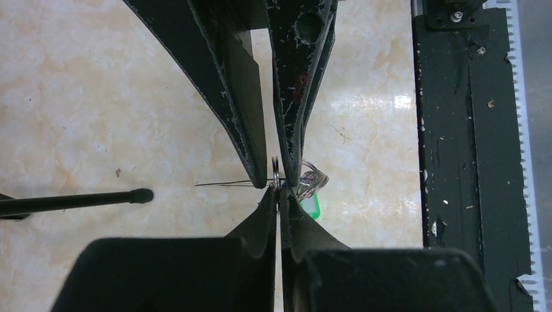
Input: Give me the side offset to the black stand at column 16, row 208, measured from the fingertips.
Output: Approximately 222 millimeters left.
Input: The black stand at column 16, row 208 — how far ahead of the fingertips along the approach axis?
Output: 35 millimeters or so.
